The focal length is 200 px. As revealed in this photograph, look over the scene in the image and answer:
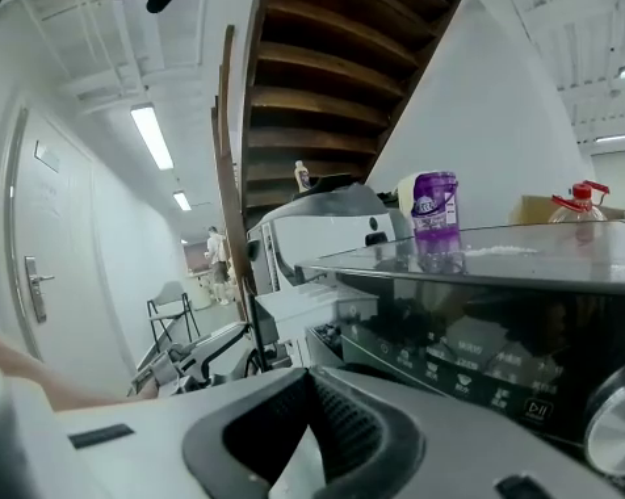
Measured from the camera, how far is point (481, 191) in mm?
1067

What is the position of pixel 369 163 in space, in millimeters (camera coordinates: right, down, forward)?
(555, -845, 1859)

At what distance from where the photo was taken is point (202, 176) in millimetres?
3358

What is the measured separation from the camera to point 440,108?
1.163 meters

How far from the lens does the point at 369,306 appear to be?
196mm

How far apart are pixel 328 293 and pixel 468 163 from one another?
1.466 meters

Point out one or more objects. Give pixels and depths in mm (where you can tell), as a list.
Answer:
- purple bottle (436, 214): 492 mm
- drawer (302, 302)

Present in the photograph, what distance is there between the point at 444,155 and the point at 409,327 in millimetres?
1580

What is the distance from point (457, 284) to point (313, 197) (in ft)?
2.109

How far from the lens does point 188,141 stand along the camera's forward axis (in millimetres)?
2263

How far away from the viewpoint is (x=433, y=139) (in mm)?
1279

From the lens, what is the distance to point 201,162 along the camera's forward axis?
287.1 cm

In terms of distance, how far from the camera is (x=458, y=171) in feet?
3.858

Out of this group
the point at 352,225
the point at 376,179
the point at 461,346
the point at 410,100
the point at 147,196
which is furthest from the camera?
the point at 147,196

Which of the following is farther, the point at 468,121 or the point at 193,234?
the point at 193,234

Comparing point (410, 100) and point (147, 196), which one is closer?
point (410, 100)

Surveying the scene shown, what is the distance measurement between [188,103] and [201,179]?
1.999 meters

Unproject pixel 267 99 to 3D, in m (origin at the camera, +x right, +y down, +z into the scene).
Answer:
(-0.265, -0.922, 1.061)
